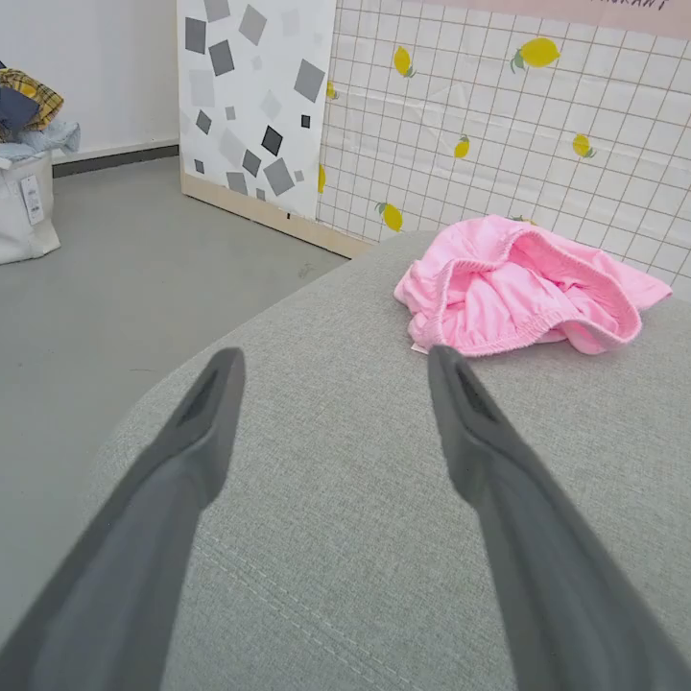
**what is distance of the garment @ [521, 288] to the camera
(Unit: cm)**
36.3 cm

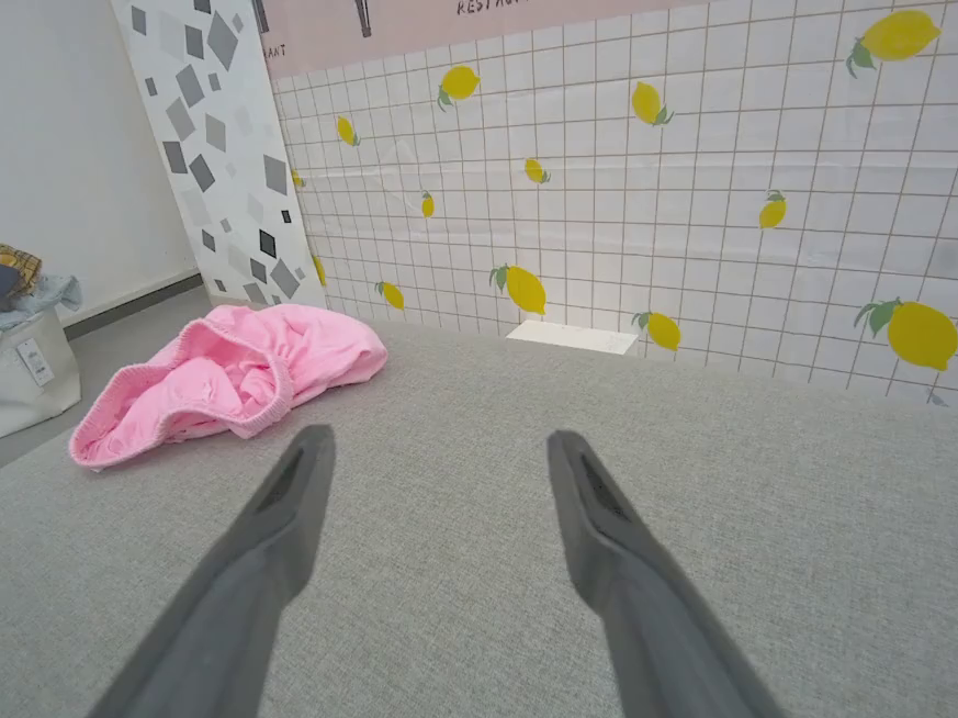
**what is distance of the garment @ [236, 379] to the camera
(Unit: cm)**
41.8 cm

